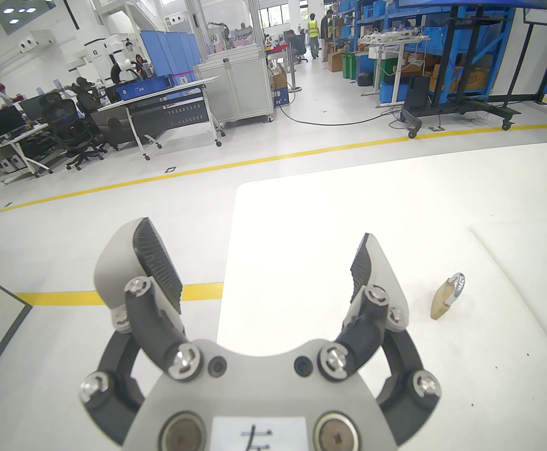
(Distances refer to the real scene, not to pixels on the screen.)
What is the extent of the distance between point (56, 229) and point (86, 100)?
7.670 feet

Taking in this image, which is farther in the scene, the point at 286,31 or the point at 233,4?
the point at 286,31

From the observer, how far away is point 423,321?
24.7 cm

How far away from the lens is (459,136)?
1.861 metres

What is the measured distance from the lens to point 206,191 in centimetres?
196.6

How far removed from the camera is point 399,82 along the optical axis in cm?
254.3

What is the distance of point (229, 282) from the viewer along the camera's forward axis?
0.333 metres

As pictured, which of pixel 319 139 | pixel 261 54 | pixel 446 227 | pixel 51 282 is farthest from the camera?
pixel 261 54

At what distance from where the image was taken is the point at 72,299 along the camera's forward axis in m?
1.337

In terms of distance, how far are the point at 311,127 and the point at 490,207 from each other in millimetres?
2608

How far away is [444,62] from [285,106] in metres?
2.261

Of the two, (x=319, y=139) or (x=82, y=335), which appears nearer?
(x=82, y=335)

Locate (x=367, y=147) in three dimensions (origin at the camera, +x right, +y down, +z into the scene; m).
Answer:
(1.014, -0.788, 2.023)

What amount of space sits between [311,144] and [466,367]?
2348 mm

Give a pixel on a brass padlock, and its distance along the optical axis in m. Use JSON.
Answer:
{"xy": [445, 298], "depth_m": 0.227}

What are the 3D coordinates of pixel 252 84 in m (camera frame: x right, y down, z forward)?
(-0.194, -1.986, 2.819)

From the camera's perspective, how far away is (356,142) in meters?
2.127

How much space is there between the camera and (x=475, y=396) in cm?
18.6
